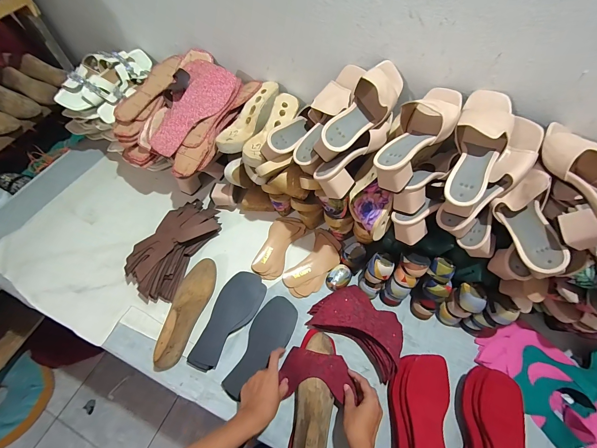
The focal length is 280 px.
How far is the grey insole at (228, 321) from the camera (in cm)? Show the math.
Endpoints: (253, 273), (200, 370)
Physical size ≈ 24.7 cm
Size in the image = √((253 - 200)² + (370 - 273)²) = 111 px
Distance from the camera = focal length × physical size / size in the image = 280 × 24.7 / 111 = 62.3 cm
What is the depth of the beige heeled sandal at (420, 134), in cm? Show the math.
Endpoints: (458, 91), (378, 183)
Physical size ≈ 22.4 cm
Size in the image = √((458 - 378)² + (183 - 91)²) = 122 px
Distance from the camera = focal length × physical size / size in the image = 280 × 22.4 / 122 = 51.4 cm
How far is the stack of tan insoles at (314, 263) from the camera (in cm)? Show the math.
Endpoints: (334, 237), (291, 294)
Physical size ≈ 18.2 cm
Size in the image = √((334 - 291)² + (294 - 237)²) = 71 px
Distance from the camera = focal length × physical size / size in the image = 280 × 18.2 / 71 = 71.8 cm
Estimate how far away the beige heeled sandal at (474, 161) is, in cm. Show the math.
Endpoints: (497, 91), (452, 213)
Physical size ≈ 23.3 cm
Size in the image = √((497 - 452)² + (213 - 91)²) = 130 px
Distance from the camera = focal length × physical size / size in the image = 280 × 23.3 / 130 = 50.2 cm
